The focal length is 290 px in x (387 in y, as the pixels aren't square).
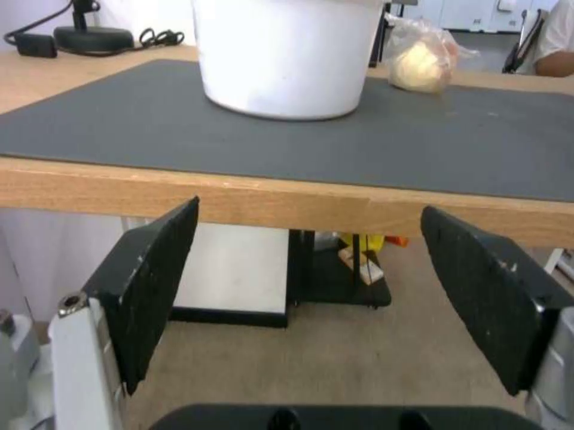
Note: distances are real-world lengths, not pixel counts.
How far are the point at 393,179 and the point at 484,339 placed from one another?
0.138 m

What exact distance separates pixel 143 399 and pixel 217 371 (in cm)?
23.6

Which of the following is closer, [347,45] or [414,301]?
[347,45]

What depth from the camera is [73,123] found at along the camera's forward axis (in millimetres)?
260

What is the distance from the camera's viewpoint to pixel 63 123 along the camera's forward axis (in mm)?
258

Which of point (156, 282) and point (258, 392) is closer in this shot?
point (156, 282)

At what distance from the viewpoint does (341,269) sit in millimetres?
1308

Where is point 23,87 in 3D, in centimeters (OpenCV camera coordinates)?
(-30.8, -11.3, 33.8)

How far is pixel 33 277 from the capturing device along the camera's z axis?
103.6 centimetres

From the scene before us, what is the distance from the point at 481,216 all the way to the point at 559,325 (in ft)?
0.486

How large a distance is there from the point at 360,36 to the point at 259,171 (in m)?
0.161

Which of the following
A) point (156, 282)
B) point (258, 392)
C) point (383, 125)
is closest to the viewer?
point (156, 282)

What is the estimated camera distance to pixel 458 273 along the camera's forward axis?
0.104 metres

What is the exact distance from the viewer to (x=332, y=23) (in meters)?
0.260

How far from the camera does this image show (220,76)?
0.961 feet

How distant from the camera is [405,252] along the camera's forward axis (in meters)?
1.534

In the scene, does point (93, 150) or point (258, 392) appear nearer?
point (93, 150)

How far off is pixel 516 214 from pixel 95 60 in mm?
619

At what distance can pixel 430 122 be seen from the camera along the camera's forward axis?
0.340 meters

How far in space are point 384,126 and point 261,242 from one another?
765 millimetres

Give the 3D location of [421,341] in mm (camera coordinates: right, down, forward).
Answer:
(546, 379, 1152)

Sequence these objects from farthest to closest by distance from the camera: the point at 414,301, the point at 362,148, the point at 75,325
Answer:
the point at 414,301 > the point at 362,148 > the point at 75,325

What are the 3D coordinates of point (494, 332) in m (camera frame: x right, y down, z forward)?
(0.064, 0.027, 0.088)
